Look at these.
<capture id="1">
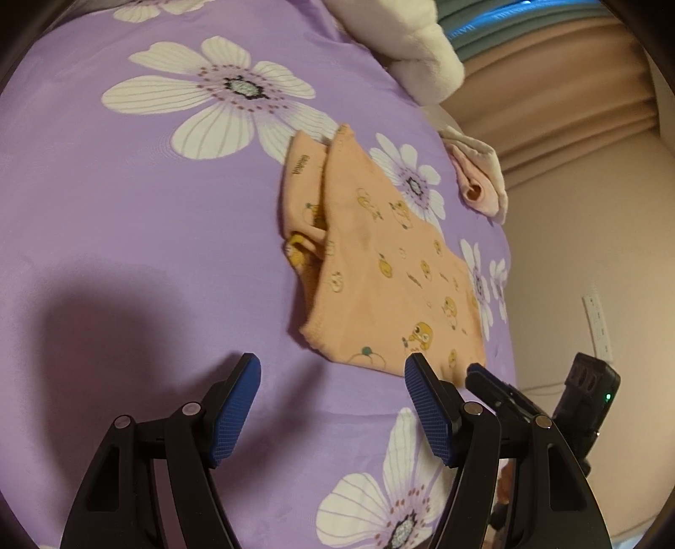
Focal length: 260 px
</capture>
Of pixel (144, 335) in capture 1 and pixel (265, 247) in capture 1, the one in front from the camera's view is pixel (144, 335) in capture 1.
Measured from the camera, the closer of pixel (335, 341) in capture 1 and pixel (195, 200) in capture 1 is pixel (195, 200) in capture 1.
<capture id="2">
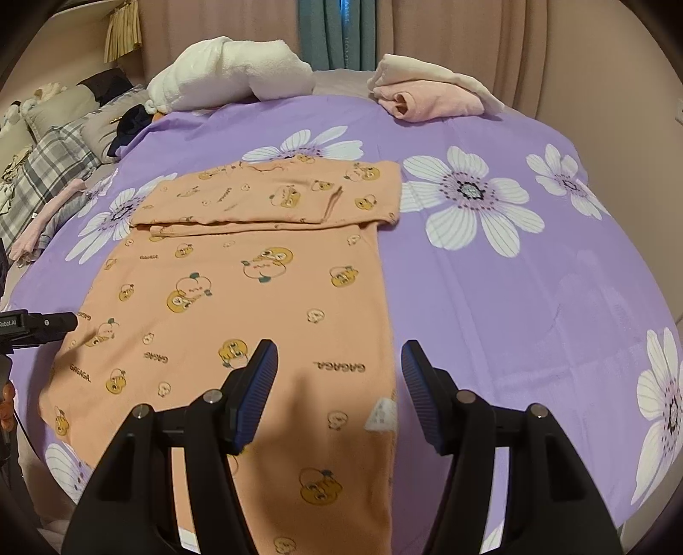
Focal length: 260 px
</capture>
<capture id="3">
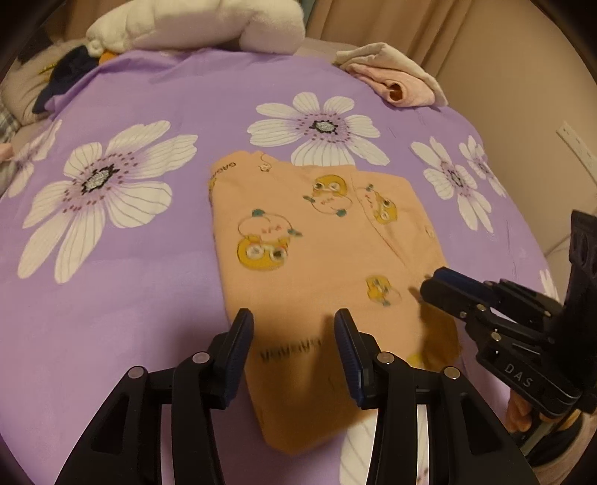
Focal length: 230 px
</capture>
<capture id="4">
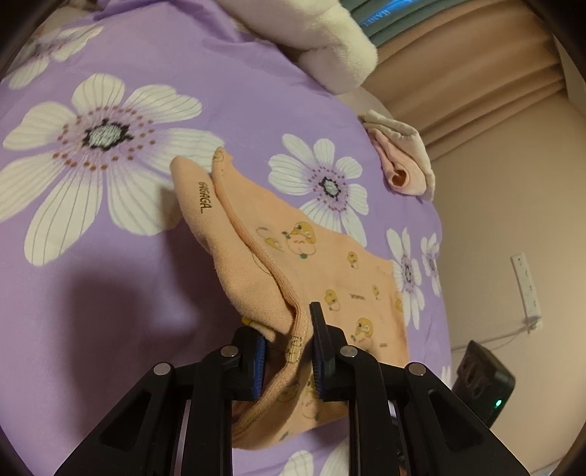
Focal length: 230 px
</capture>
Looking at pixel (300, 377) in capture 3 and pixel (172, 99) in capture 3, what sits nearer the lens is pixel (300, 377) in capture 3.
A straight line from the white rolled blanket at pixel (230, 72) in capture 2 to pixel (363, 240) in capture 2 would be 54.2 cm long.
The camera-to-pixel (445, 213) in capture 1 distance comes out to 51.6 cm.
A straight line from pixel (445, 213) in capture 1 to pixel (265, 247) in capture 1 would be 47.6 cm long.
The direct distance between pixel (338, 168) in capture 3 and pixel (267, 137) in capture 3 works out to 12.1 cm.
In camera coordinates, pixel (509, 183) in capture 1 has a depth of 133.4 cm.
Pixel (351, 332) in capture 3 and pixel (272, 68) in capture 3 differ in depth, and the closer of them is pixel (351, 332) in capture 3.
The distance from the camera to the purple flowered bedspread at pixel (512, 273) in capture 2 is 22.8 cm.
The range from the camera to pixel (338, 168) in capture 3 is 23.2 cm.
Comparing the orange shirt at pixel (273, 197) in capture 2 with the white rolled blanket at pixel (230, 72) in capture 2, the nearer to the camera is the orange shirt.
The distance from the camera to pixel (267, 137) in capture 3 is 28.4 cm.
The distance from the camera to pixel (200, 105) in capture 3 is 29.7 cm.
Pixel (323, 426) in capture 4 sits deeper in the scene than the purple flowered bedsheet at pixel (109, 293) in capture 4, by 6.8 cm.
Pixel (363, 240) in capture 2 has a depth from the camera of 25.0 cm.
